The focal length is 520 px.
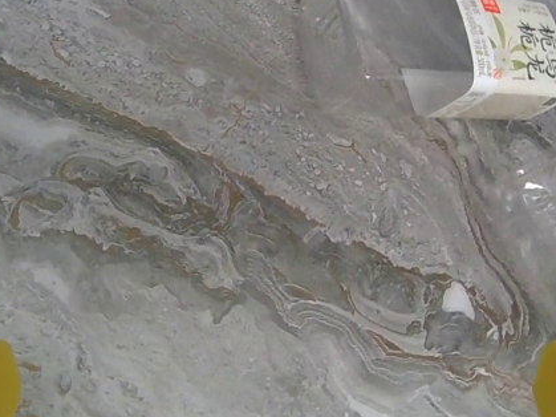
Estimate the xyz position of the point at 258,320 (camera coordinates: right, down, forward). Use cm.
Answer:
(-0.9, 4.9, 23.2)

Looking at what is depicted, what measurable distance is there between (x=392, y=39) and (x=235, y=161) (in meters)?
0.131

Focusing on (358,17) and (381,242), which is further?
(358,17)

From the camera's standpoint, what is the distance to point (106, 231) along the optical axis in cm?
21.4

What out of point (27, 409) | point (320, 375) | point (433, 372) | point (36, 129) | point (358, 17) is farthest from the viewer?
point (358, 17)

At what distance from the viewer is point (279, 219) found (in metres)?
0.249

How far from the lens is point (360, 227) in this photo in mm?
268

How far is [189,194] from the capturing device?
0.234 m

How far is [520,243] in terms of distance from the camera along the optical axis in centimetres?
31.2

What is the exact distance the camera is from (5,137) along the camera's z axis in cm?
20.7

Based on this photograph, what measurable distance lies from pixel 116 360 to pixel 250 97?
0.449 feet

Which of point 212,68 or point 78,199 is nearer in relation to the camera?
point 78,199

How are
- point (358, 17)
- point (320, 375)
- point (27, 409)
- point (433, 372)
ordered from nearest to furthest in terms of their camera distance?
point (27, 409) → point (320, 375) → point (433, 372) → point (358, 17)

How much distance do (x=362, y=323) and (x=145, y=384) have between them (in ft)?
0.344

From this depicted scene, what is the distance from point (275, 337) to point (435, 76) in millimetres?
163

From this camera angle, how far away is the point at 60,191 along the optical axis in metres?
0.210

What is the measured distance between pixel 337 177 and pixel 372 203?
0.077ft

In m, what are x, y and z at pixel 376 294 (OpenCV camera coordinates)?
(0.048, 0.042, 0.261)

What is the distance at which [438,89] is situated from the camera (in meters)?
0.282

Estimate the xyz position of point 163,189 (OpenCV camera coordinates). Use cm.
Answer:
(-5.0, -0.9, 22.9)

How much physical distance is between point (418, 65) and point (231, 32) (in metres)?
0.109

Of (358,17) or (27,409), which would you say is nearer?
(27,409)

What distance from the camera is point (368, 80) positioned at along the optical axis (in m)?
0.296
